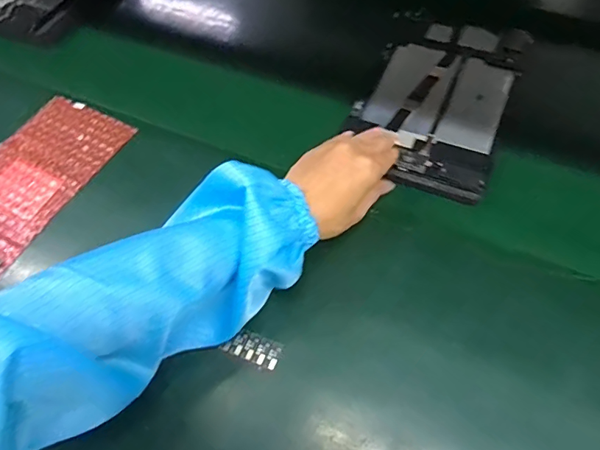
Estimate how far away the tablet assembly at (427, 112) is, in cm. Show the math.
Edge pixels: (470, 25), (417, 188)
Physical size ≈ 18.2 cm
Size in the image = √((470 - 417)² + (188 - 25)²) = 171 px
Focal length ≈ 460 px
Depth = focal length · physical size / size in the image = 460 · 18.2 / 171 = 49.0 cm
